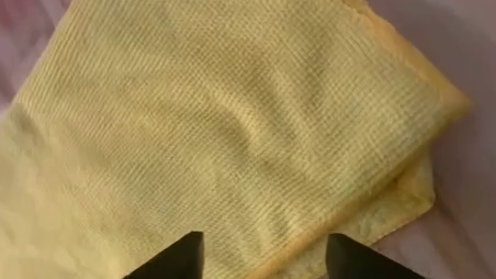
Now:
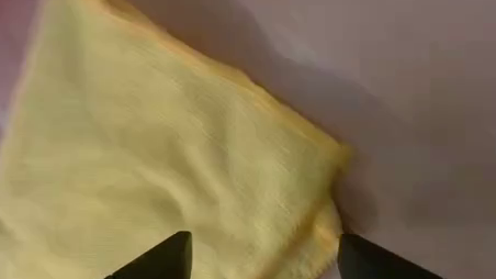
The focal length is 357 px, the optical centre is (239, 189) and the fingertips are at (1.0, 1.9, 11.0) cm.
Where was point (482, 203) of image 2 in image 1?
out of view
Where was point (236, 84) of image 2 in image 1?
[353, 9]
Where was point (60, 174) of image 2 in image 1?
[114, 79]
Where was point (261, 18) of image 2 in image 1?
out of view
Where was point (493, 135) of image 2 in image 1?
out of view
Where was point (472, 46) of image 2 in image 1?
out of view
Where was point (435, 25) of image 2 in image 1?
out of view
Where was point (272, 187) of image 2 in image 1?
[368, 129]
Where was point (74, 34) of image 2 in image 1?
out of view
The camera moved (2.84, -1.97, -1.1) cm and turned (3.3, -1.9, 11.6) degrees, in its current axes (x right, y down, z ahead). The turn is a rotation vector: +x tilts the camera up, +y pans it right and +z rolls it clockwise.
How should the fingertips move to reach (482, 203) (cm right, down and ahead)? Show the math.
Same point in image 1: out of view, so can't triangulate
Estimated depth ≈ 10.1 cm
Right of the camera = (x - centre x) · depth / focal length = (482 - 239) · 10.1 / 357 = 6.9 cm
Down from the camera = (y - centre y) · depth / focal length = (203 - 189) · 10.1 / 357 = 0.4 cm
From the fingertips = (right, down, depth) - fingertips = (6.9, 0.4, 10.1) - (1.0, 1.9, 11.0) = (5.9, -1.5, -0.9) cm
Between the fingers? no
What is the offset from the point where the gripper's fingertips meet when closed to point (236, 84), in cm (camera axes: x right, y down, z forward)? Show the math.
Same point in image 1: (353, 9)
Lens distortion: small
With the camera's turn undone = (353, 9) rotated by (-3.3, 1.9, -11.6) degrees = (327, 13)
Shift in x = 327 - 236 = 91 px
Pixels from centre = 327 - 239 = 88 px
Depth = (focal length · move right - pixels from centre · move ahead) / shift = (357 · 2.84 - 88 · (-1.1)) / 91 = (1013.88 - (-96.8)) / 91 = 1110.68 / 91 = 12.2 cm
Right of the camera = (x - centre x) · depth / focal length = (236 - 239) · 12.2 / 357 = -0.1 cm
Down from the camera = (y - centre y) · depth / focal length = (84 - 189) · 12.2 / 357 = -3.6 cm
From the fingertips = (right, down, depth) - fingertips = (-0.1, -3.6, 12.2) - (1.0, 1.9, 11.0) = (-1.1, -5.5, 1.2) cm
Between the fingers? no
